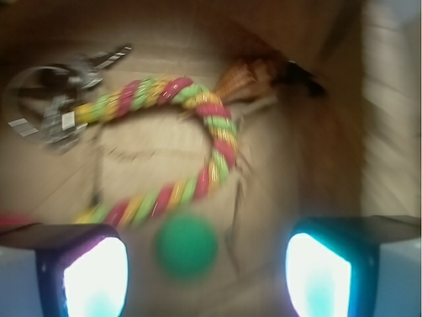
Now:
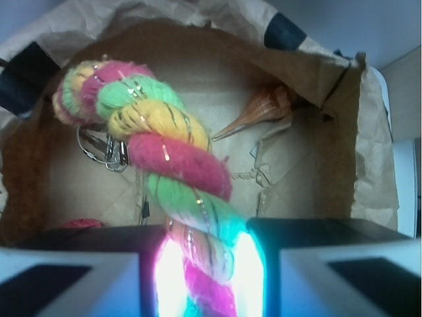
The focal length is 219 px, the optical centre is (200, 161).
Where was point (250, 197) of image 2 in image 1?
[229, 185]
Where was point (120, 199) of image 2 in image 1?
[64, 188]
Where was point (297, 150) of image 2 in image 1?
[279, 131]
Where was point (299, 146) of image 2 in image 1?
[281, 127]
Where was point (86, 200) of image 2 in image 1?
[17, 190]
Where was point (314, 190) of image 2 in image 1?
[298, 176]
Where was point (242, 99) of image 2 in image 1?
[218, 71]
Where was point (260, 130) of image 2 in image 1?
[239, 107]
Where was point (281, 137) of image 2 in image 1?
[261, 116]
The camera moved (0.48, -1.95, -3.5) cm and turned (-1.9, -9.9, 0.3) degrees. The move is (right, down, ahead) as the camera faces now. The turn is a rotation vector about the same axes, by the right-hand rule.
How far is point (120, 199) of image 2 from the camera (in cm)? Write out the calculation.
Same point in image 1: (64, 188)
Lens distortion: too large to triangulate
Depth by eye ≈ 19.3 cm
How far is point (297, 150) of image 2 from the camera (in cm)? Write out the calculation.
Same point in image 1: (279, 131)
Lens distortion: small
With the camera's turn undone = (279, 131) rotated by (1.9, 9.9, -0.3) degrees = (325, 120)
Shift in y = 120 - 150 = -30 px
Pixels from centre = 120 - 161 = -41 px
Depth = (focal length * move down - pixels from centre * move ahead) / shift = (219 * (-1.95) - (-41) * (-3.5)) / (-30) = (-427.05 - 143.5) / (-30) = -570.55 / (-30) = 19.0 cm
